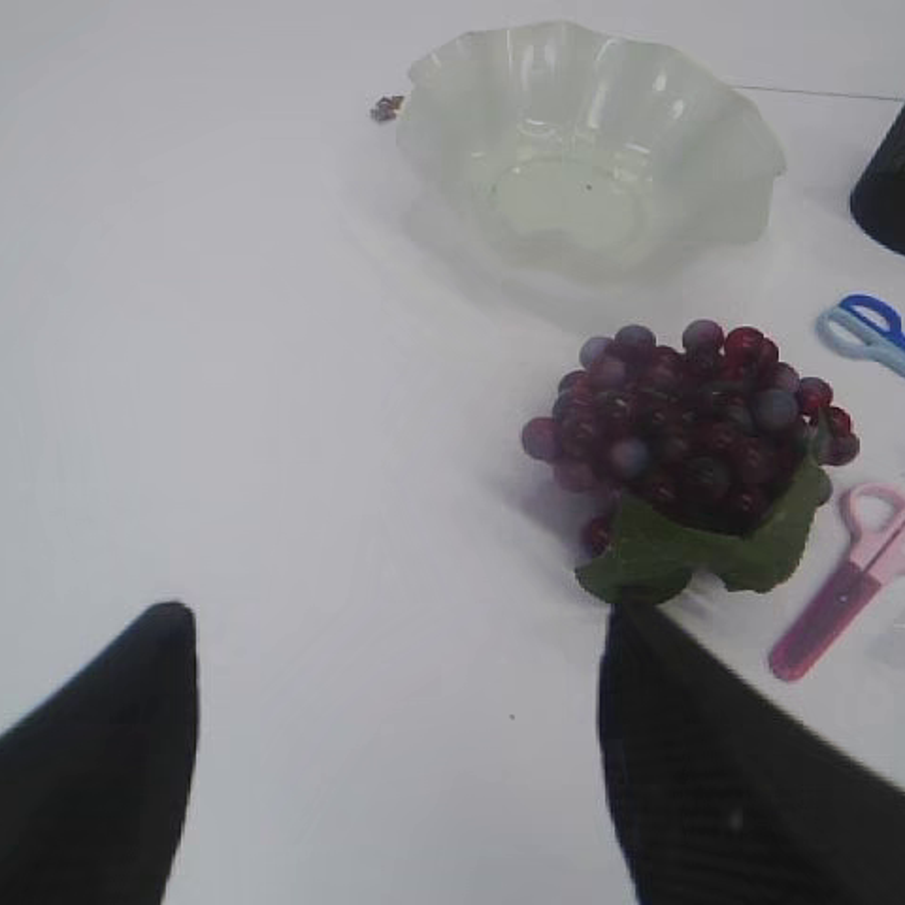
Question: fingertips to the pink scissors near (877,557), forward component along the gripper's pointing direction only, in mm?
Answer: 269 millimeters.

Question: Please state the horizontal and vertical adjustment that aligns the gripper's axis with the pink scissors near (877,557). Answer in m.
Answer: Right: 0.218 meters, down: 0.134 meters.

